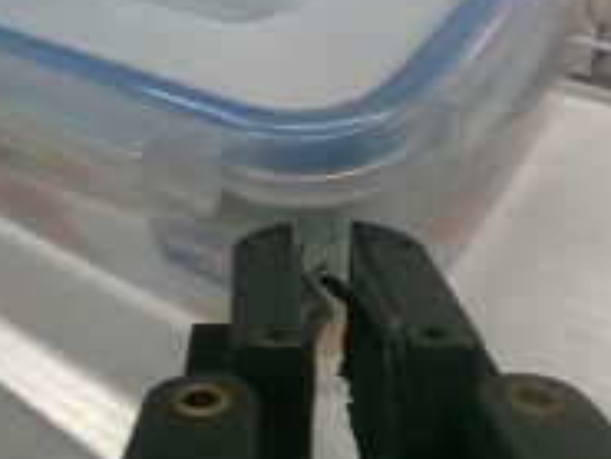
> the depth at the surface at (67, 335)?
From the lens, the surface at (67, 335) is about 6.2 in away.
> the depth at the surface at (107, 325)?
From the lens, the surface at (107, 325) is about 6.2 in away.
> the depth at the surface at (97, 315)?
From the lens, the surface at (97, 315) is about 6.3 in away.
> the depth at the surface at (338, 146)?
From the lens, the surface at (338, 146) is about 3.1 in away.
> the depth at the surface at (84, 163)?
From the lens, the surface at (84, 163) is about 4.0 in away.
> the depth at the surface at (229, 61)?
From the lens, the surface at (229, 61) is about 3.5 in away.
